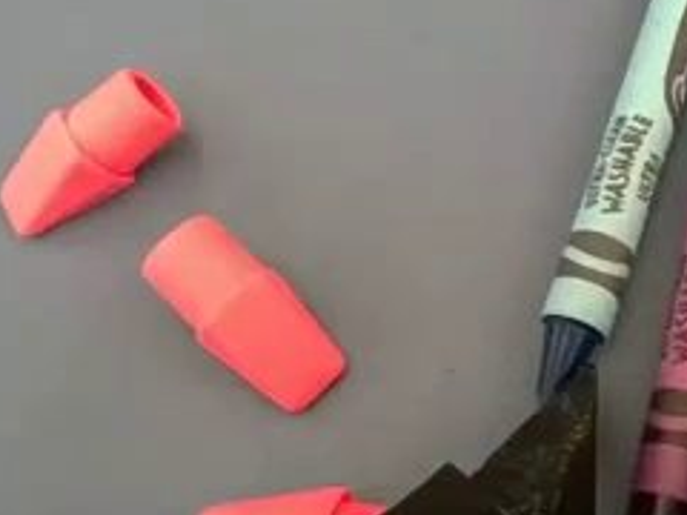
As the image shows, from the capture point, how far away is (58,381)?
0.122 meters

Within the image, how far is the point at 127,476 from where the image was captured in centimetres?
11.5

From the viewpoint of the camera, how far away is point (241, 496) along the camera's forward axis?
0.364 feet

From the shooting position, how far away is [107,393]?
12.0cm

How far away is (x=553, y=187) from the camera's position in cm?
11.6

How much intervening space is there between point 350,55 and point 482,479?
0.250ft

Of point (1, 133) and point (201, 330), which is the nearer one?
point (201, 330)

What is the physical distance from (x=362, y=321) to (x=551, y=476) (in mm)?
49

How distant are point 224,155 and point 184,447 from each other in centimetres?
3.8

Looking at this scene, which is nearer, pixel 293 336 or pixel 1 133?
pixel 293 336

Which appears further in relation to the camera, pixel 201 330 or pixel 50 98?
pixel 50 98

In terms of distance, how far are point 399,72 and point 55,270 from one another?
1.98 inches

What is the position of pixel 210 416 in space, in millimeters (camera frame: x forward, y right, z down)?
(116, -15, 18)

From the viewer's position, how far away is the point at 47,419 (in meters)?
0.121

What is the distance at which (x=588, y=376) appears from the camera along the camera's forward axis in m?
0.093

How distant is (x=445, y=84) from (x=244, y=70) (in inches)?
1.10

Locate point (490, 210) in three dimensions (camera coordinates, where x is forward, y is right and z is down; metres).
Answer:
(0.117, 0.019, -0.006)

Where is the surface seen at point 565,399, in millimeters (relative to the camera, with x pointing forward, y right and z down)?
(87, 21, 14)

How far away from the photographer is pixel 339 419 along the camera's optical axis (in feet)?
0.366

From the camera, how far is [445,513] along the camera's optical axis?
66mm
